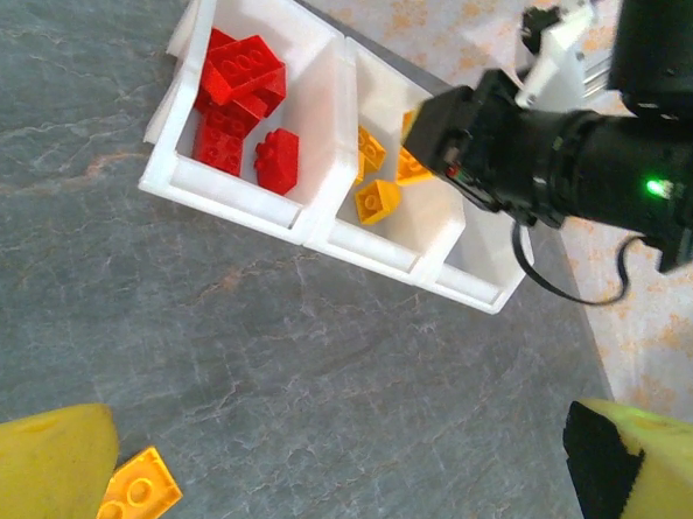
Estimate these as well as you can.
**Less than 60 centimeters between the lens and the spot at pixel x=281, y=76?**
yes

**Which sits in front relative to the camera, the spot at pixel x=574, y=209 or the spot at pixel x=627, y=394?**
the spot at pixel x=574, y=209

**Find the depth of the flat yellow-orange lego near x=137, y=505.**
22.8 centimeters

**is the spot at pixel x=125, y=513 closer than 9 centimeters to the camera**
no

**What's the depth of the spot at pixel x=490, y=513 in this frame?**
40.7 centimeters

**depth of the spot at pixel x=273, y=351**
32.4 centimeters

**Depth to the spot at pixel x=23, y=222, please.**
24.9 centimeters

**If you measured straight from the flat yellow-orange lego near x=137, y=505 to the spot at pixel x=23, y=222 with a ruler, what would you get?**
16.5 centimeters

